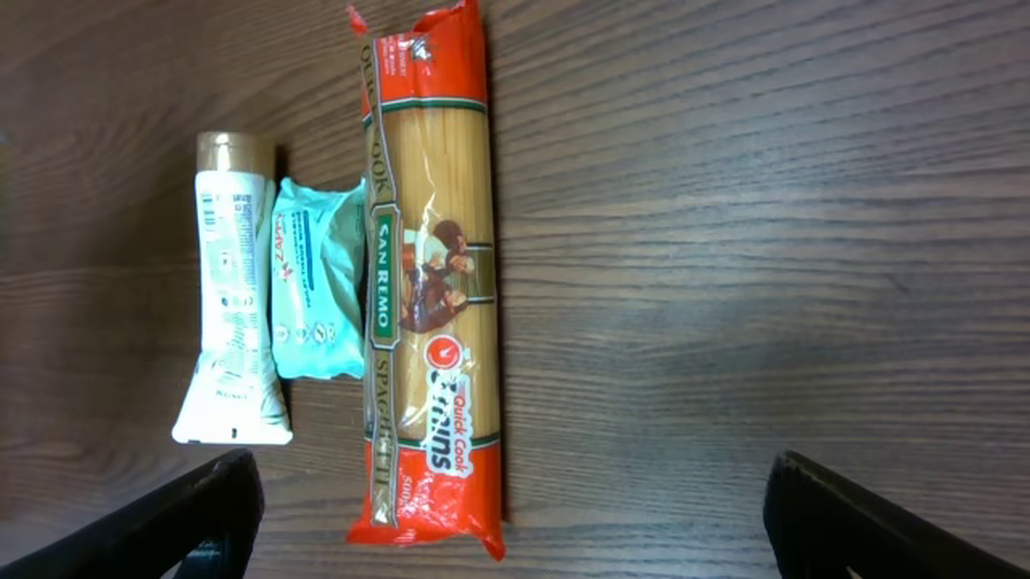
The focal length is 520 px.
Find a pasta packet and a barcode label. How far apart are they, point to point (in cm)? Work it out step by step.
Pasta packet: at (430, 327), depth ≈ 27.7 cm
Barcode label: at (205, 198), depth ≈ 33.6 cm
Difference in the image plane ≈ 17.4 cm
Depth difference = 33.6 - 27.7 = 5.9 cm
Straight-line distance = √(difference in the image plane² + depth difference²) = √(17.4² + 5.9²) = 18.4 cm
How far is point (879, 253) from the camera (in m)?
0.229
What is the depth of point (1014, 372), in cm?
21.2
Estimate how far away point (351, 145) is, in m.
0.345
